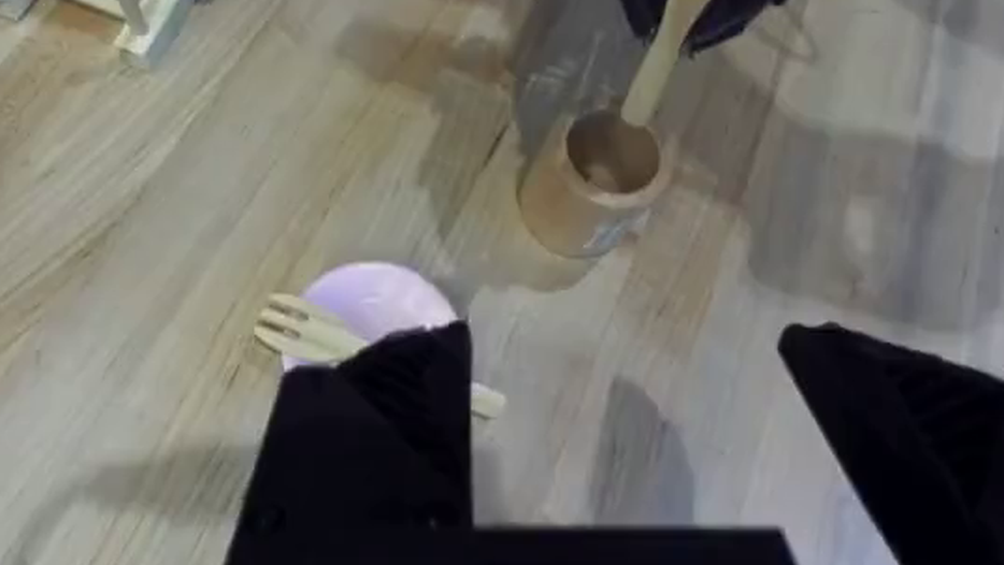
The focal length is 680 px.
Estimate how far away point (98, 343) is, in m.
0.29
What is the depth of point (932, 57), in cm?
44.5
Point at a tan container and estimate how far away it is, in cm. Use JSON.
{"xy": [588, 204], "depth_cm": 30.1}
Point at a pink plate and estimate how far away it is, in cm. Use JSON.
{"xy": [372, 292], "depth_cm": 31.6}
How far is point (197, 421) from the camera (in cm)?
28.9
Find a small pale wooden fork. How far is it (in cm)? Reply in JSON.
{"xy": [301, 330], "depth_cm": 29.1}
